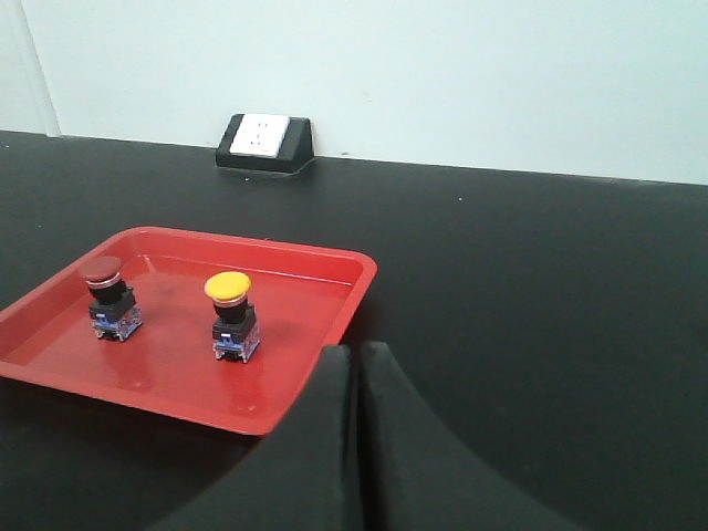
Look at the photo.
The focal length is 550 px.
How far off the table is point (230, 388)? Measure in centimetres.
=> 0.0
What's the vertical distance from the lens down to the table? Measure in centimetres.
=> 33.5
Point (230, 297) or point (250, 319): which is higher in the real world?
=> point (230, 297)
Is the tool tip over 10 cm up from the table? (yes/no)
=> yes
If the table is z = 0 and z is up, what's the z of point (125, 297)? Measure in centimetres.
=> 4.3
